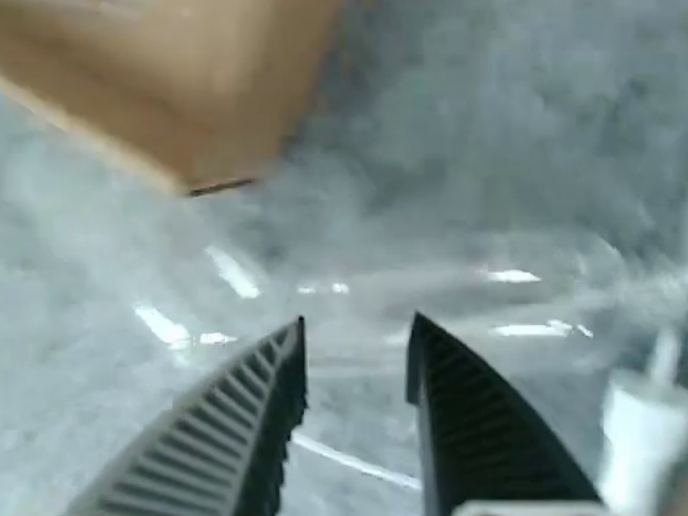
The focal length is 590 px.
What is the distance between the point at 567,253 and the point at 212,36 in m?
0.14

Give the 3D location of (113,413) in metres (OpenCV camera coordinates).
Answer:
(-0.095, 0.064, 0.248)

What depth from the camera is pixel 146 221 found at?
0.23 meters

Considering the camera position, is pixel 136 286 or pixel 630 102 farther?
pixel 136 286

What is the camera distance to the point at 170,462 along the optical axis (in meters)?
0.09

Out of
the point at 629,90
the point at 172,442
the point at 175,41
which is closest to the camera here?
the point at 172,442

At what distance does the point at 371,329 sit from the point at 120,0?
15.0cm

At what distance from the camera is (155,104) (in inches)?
8.67

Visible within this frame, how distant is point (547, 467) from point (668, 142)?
0.13 m

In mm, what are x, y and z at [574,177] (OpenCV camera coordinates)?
(71, -25, 181)

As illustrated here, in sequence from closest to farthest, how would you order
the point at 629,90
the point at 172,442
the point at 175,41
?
the point at 172,442, the point at 629,90, the point at 175,41

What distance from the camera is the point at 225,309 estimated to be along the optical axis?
0.23 meters

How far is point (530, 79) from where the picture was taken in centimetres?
18.1

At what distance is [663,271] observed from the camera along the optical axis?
0.580 feet

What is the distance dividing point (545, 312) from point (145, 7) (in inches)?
6.91

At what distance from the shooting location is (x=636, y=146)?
0.17m

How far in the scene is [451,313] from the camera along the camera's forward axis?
0.20 meters

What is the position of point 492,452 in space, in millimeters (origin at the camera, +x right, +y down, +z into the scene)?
(23, 30, 90)

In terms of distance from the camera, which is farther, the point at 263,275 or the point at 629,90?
the point at 263,275

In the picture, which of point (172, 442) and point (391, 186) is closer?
point (172, 442)

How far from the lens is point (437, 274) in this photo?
0.20 m

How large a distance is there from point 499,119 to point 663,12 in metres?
0.05
